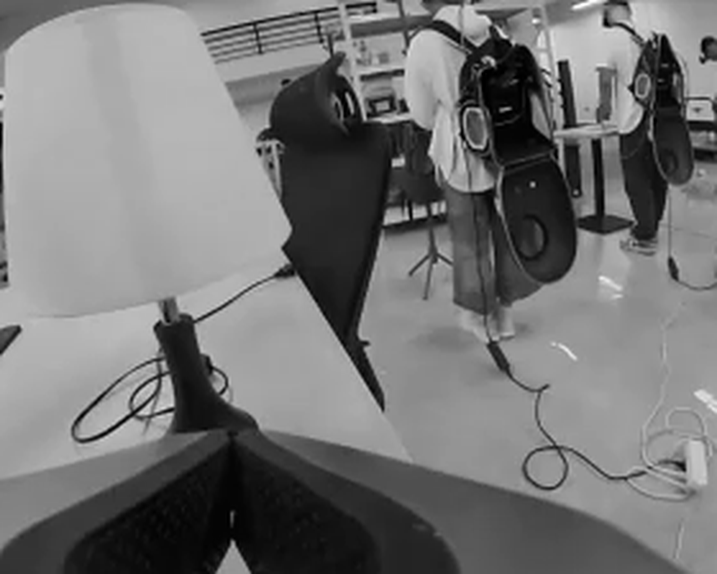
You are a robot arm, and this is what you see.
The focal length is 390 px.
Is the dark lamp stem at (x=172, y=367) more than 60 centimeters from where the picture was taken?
No
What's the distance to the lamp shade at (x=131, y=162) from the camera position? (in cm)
16.3 centimeters
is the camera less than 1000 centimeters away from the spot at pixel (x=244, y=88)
Yes
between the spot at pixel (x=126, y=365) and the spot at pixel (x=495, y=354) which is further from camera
The spot at pixel (x=495, y=354)
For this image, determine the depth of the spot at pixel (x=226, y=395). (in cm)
41.1 centimeters
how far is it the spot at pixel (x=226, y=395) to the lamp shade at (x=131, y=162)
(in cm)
31.3 centimeters
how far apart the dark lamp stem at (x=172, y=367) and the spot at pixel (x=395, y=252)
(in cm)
282.3 centimeters
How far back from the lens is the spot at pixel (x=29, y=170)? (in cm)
14.9 centimeters
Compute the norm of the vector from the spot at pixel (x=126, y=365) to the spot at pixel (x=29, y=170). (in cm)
39.4 centimeters
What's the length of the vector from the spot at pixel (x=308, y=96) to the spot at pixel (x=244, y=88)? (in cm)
574.7 centimeters
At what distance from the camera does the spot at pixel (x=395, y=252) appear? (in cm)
306.2 centimeters
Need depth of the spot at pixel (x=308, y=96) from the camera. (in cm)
64.0 centimeters
